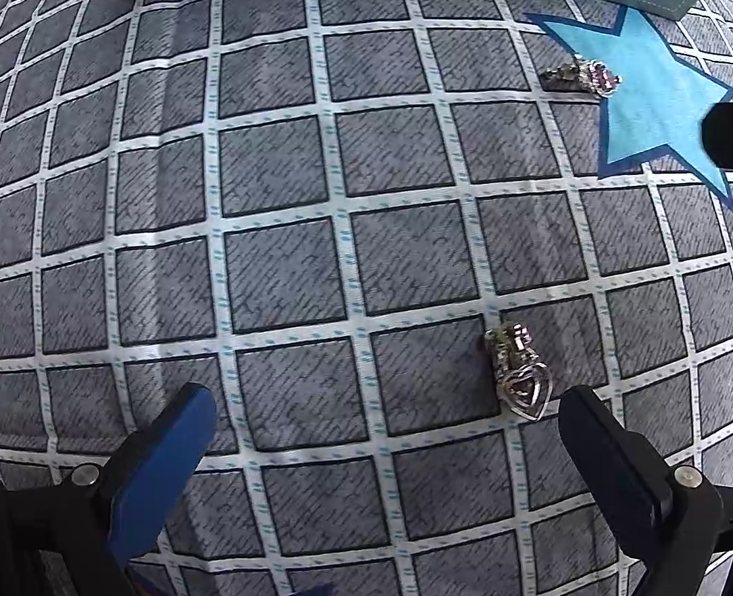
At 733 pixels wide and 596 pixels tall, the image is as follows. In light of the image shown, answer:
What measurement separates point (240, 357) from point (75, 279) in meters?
0.076

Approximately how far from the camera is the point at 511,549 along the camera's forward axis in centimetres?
12.3

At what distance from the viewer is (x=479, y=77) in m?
0.143

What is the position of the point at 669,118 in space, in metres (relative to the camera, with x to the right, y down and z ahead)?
(0.142, -0.082, 0.144)

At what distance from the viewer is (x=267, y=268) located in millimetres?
133

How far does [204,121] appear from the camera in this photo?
0.459 ft

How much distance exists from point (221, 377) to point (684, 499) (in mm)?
130

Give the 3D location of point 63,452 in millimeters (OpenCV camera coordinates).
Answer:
(-120, 63, 124)

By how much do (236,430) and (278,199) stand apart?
78 mm

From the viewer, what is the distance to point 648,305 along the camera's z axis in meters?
0.133

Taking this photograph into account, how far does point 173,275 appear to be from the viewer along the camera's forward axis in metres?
0.133

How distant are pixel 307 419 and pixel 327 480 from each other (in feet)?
0.070

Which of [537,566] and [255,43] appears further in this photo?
[255,43]

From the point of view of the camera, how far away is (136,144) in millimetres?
139

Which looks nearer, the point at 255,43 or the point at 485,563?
the point at 485,563

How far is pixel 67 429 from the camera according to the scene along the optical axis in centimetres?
12.6

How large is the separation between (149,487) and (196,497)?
0.195 feet

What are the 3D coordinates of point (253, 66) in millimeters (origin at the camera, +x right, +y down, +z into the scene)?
(-46, -91, 143)

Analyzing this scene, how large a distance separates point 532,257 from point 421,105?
0.224 ft

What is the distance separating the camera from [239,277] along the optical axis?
13.3 centimetres
